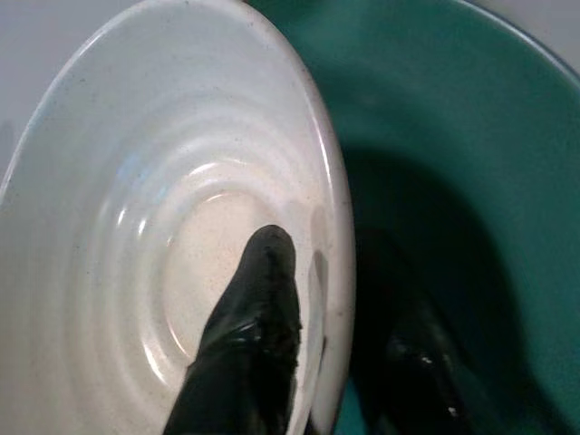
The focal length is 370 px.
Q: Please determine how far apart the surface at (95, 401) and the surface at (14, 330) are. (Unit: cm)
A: 4.5 centimeters
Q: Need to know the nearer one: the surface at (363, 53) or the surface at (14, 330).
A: The surface at (363, 53)
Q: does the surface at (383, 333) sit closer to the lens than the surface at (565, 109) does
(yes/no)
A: Yes
